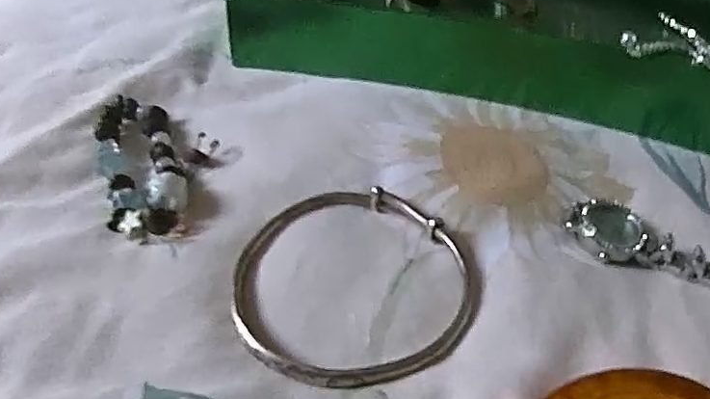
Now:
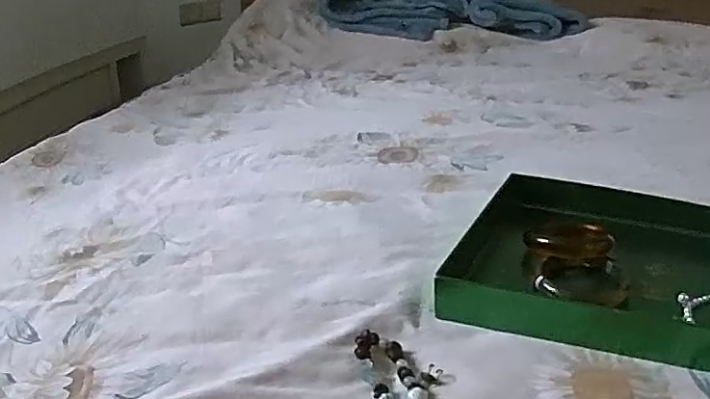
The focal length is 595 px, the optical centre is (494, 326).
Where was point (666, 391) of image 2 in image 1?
[605, 169]
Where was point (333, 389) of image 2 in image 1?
[55, 197]
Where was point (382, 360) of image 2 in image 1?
[136, 140]
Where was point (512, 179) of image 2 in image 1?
out of view
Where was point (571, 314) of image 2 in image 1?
[443, 40]
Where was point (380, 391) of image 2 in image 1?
[115, 188]
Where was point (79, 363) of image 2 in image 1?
out of view
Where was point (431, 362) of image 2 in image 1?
[203, 132]
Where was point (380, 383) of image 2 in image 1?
[121, 175]
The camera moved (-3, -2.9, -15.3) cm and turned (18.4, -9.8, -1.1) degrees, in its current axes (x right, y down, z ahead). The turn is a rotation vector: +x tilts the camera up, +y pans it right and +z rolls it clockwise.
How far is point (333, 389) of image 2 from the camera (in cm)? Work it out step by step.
Same point in image 1: (55, 197)
Lens distortion: too large to triangulate
Estimated depth ~ 34.9 cm
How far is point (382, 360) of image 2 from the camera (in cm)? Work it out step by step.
Same point in image 1: (136, 140)
Lens distortion: too large to triangulate
Estimated depth ~ 37.4 cm
